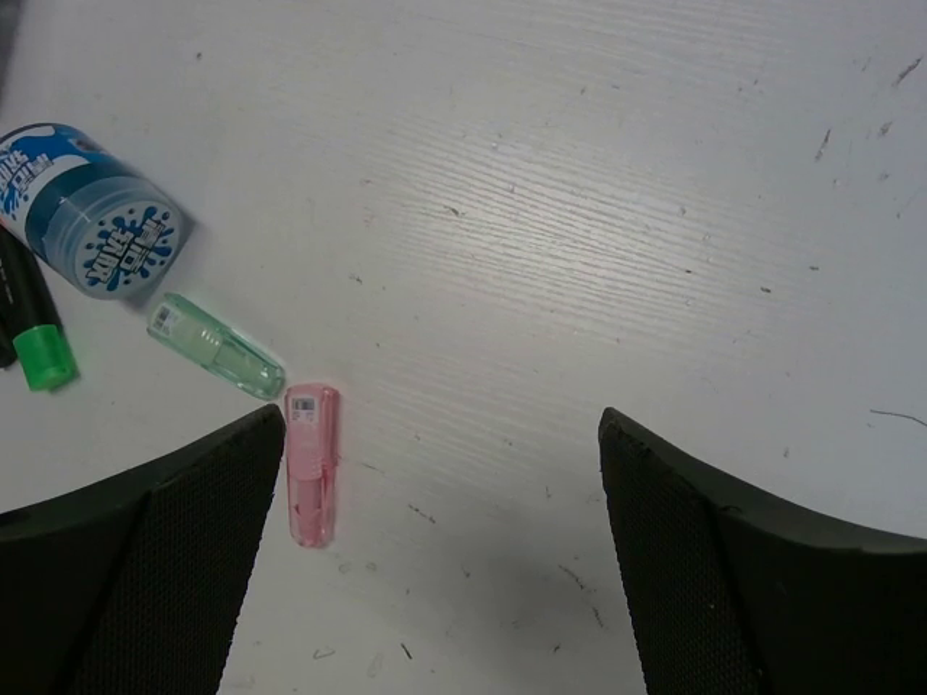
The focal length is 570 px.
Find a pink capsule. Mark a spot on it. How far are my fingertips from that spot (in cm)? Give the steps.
Where the fingertips would meet: pixel (439, 419), depth ≈ 14.9 cm
Pink capsule: pixel (312, 464), depth ≈ 28.7 cm
Ahead = object depth - fingertip depth = 28.7 - 14.9 = 13.8 cm
Right of the fingertips ≈ -7.1 cm
Down from the fingertips ≈ 3.8 cm
Straight-line distance = √(ahead² + right² + down²) = √(13.8² + (-7.1)² + 3.8²) = 16.0 cm
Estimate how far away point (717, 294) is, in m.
0.259
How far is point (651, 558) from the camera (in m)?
0.108
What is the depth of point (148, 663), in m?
0.086
